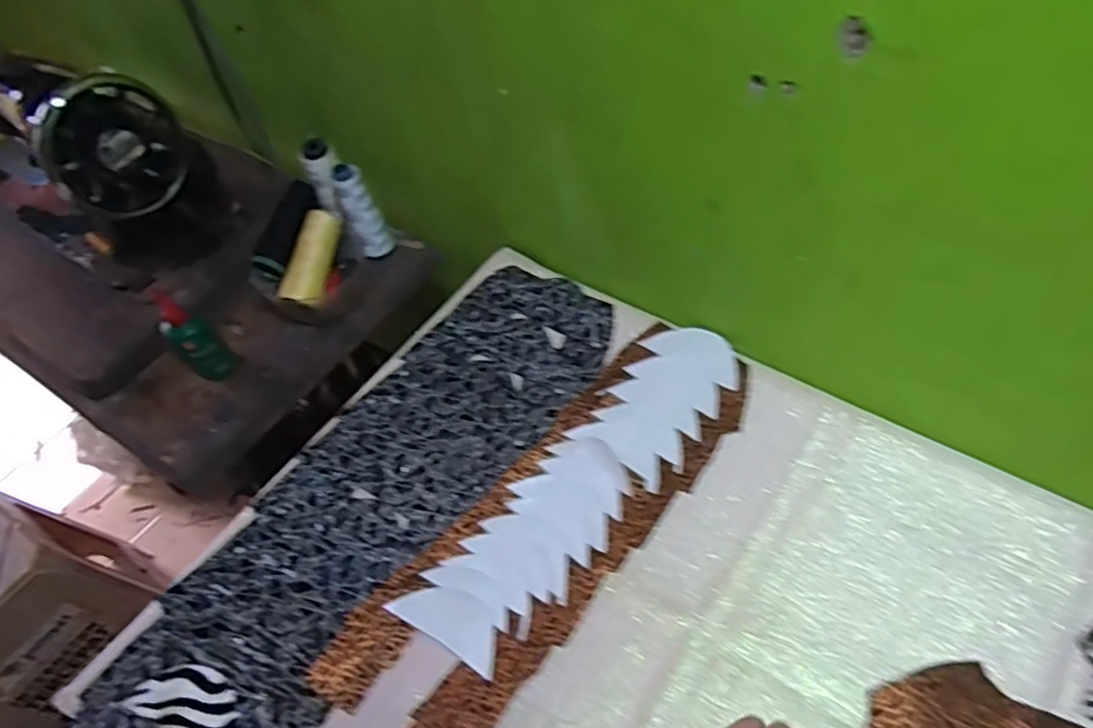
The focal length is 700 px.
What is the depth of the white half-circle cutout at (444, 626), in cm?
59.9
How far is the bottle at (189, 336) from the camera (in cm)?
72.9
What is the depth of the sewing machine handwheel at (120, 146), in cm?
72.0
